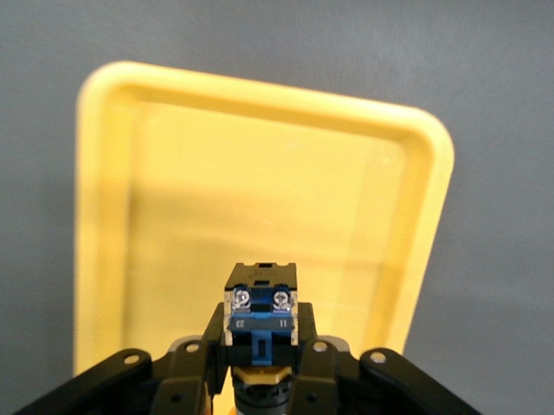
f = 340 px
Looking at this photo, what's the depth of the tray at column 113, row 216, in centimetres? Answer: Around 26.4 centimetres.
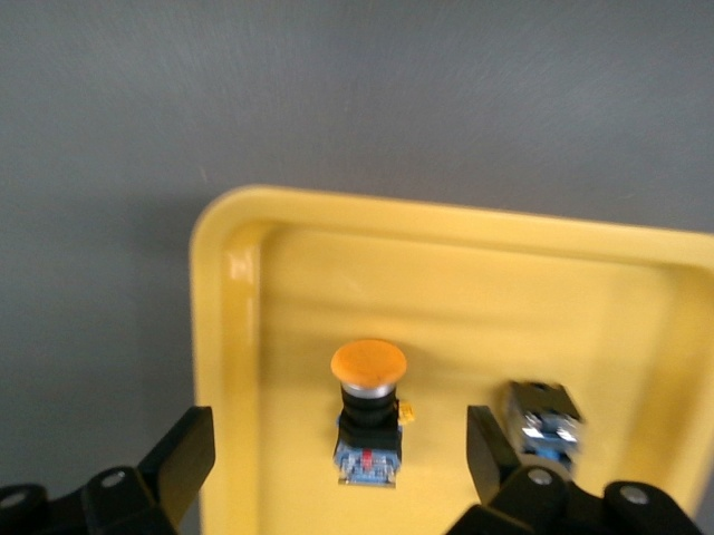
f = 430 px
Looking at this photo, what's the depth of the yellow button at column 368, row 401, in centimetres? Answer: Around 21.8 centimetres.
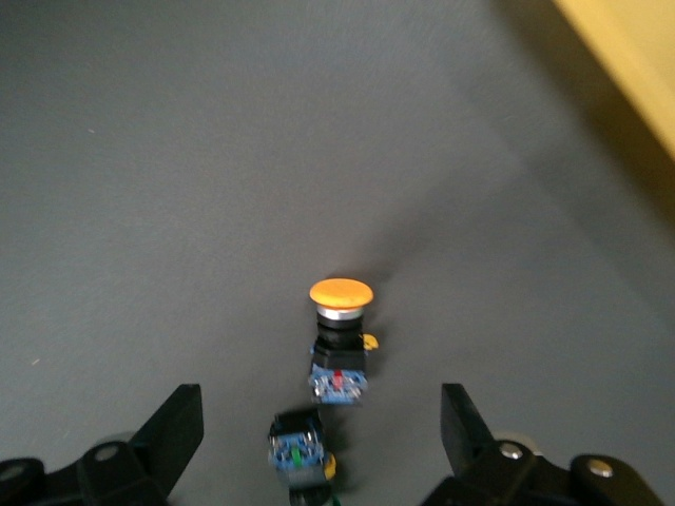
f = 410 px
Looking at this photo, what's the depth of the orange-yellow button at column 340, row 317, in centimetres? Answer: Around 24.7 centimetres.
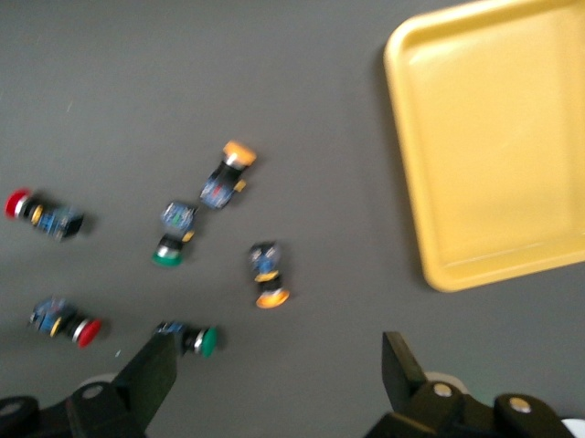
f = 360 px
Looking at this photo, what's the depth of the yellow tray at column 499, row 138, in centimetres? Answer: Around 44.0 centimetres.
